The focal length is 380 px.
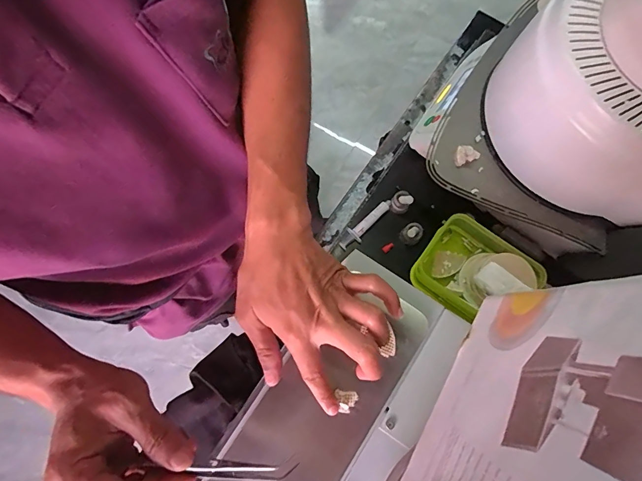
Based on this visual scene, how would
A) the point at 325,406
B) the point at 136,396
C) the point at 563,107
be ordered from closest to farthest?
the point at 136,396 → the point at 325,406 → the point at 563,107

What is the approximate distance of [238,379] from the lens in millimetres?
546

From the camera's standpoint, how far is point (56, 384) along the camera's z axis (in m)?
0.300

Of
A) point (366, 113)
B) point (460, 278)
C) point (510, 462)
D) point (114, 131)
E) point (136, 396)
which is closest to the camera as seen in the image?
point (510, 462)

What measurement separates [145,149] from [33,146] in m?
0.073

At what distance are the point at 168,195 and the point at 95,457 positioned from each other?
202 millimetres

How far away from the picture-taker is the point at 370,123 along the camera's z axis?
58.92 inches

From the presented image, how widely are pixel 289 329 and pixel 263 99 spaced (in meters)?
0.191

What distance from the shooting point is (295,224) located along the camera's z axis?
1.033 feet

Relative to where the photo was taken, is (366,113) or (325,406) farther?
(366,113)

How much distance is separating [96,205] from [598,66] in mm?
455

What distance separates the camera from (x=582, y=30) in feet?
1.185

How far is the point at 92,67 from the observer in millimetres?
219

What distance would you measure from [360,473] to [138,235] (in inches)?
11.60

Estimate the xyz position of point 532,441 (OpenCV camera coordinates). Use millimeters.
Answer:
(75, 71, 131)

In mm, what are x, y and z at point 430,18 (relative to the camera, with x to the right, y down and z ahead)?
(444, -897, 1514)

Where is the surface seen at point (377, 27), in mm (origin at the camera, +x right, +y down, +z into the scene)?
(234, -871, 1537)

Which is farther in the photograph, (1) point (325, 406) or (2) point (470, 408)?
(1) point (325, 406)

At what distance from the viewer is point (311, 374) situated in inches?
12.56

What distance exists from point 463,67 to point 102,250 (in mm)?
602

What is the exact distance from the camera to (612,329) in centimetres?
12.3

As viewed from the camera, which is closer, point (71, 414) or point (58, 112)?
point (58, 112)

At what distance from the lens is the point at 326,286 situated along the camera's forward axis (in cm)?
31.4
